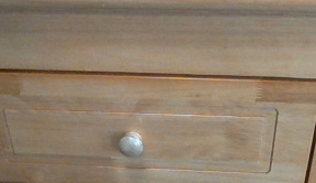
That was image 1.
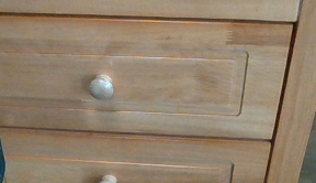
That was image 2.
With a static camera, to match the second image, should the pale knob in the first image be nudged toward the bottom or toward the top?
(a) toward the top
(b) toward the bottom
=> a
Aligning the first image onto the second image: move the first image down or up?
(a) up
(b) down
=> a
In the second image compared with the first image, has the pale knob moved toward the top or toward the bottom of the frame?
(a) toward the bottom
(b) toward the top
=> b
